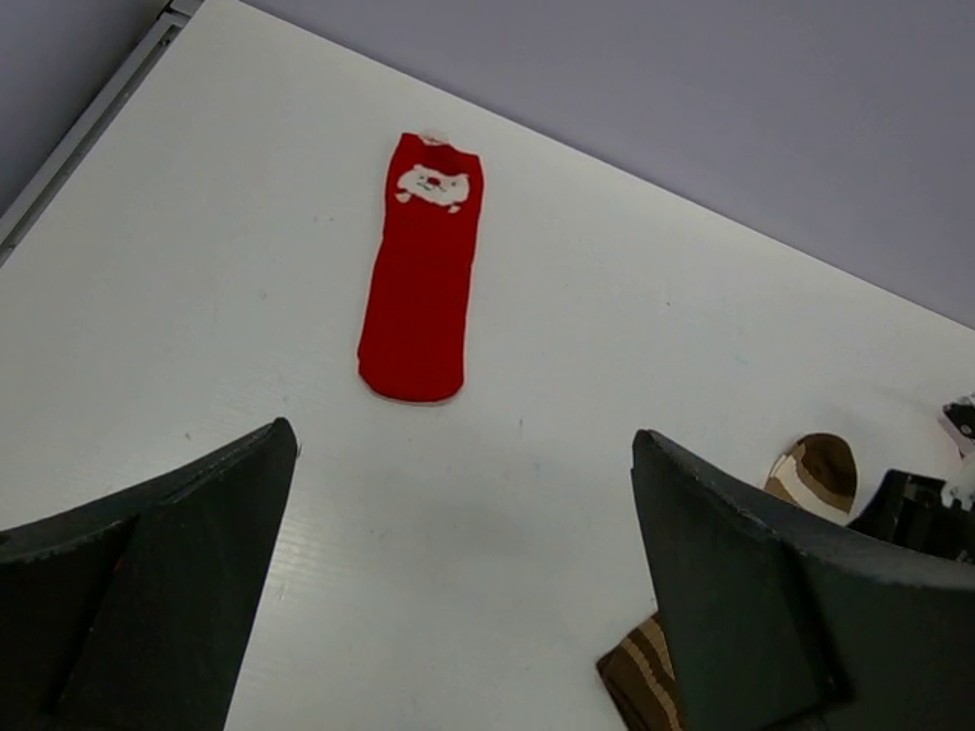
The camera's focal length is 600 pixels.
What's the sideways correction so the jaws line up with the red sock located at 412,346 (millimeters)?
Left 53 mm
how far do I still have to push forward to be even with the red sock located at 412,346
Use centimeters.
Roughly 22.0 cm
